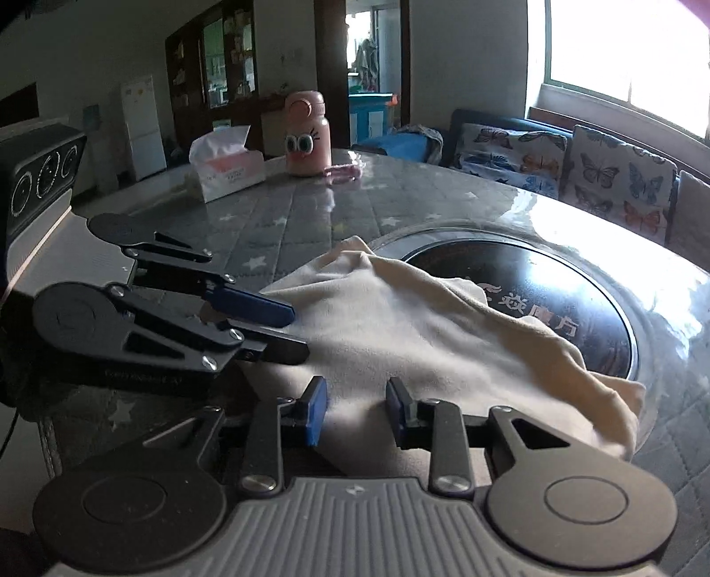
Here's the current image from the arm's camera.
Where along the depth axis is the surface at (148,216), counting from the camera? Approximately 0.459 metres.
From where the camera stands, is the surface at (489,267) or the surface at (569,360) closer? The surface at (569,360) is nearer the lens.
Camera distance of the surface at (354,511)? The camera is 0.050 metres from the surface at (354,511).
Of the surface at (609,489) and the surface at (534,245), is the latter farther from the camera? yes
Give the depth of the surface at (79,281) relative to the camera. I'd say 0.114 metres.
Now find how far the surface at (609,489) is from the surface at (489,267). Best guess: 0.287 metres.
